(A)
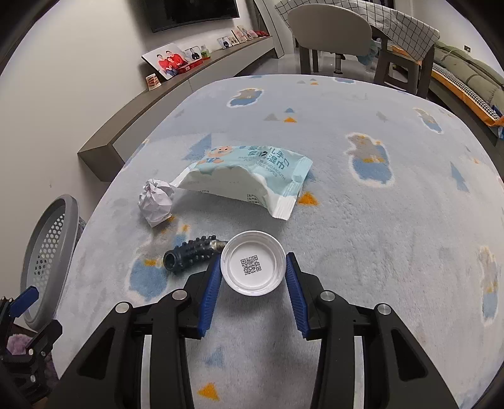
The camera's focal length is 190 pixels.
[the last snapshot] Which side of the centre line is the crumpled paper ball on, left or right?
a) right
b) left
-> b
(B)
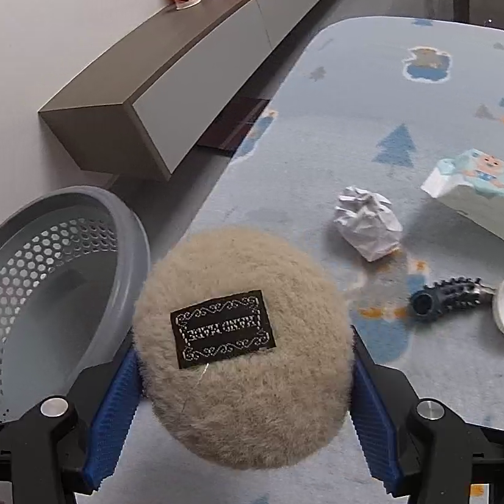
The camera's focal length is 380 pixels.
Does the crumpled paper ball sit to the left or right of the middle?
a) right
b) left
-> a
